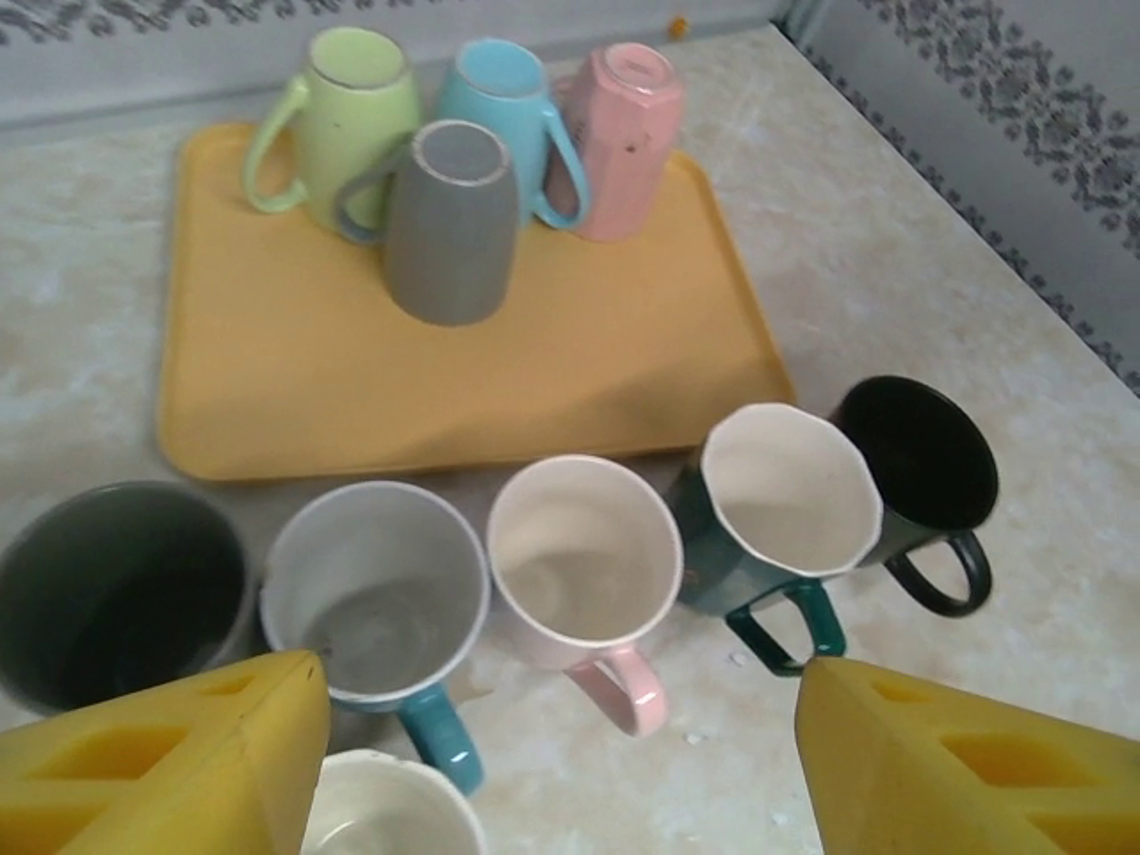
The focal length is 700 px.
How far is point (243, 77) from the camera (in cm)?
52.3
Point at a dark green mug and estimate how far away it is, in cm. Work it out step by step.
Pixel: (777, 508)
Edges: (720, 616), (850, 446)
Span in pixels = √((850 − 720)² + (616 − 446)²) = 214 px
Real span ≈ 10.2 cm
Distance = focal length × real span / span in pixels = 700 × 10.2 / 214 = 33.4 cm
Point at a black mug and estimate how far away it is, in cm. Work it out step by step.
Pixel: (928, 455)
Edges: (900, 377), (949, 616)
Span in pixels = √((949 − 900)² + (616 − 377)²) = 244 px
Real span ≈ 12.6 cm
Distance = focal length × real span / span in pixels = 700 × 12.6 / 244 = 36.1 cm
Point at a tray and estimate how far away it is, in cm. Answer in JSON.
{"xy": [618, 348], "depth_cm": 46.4}
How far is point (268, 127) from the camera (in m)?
0.396
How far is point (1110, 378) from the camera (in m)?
0.561
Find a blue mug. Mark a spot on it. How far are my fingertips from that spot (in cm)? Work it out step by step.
Where the fingertips would meet: at (564, 689), depth ≈ 9.4 cm
Blue mug: at (496, 88), depth ≈ 40.5 cm
Forward = object depth − fingertip depth = 40.5 − 9.4 = 31.1 cm
Right of the fingertips ≈ -3.7 cm
Down from the fingertips ≈ -23.5 cm
Distance = √(forward² + right² + down²) = √(31.1² + (-3.7)² + (-23.5)²) = 39.2 cm
